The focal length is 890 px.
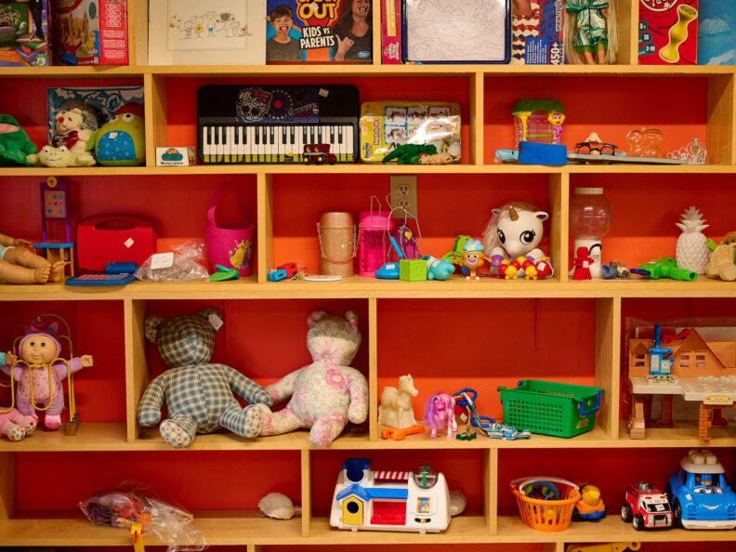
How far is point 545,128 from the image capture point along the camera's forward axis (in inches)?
129

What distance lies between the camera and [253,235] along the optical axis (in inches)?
133

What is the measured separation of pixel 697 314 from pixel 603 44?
3.64 ft

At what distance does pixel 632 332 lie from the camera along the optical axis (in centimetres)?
336

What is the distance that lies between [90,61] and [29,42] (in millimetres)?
214

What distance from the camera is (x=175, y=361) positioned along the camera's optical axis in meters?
3.31

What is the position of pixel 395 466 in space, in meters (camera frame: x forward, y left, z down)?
(3.49, -0.11, 0.75)

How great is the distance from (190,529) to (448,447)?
1.00 meters

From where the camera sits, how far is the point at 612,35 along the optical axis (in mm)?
3195

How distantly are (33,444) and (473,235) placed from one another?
5.86 feet

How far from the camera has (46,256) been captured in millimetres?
3466

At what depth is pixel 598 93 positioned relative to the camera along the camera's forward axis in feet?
11.0

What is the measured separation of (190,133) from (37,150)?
58 centimetres

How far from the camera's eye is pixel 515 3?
127 inches

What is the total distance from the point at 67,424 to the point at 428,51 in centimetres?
190

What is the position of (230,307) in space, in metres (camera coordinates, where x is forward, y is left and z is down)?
(3.46, 0.53, 0.12)

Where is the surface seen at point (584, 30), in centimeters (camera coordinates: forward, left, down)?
(318, -78, -89)

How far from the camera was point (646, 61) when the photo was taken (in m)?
3.24
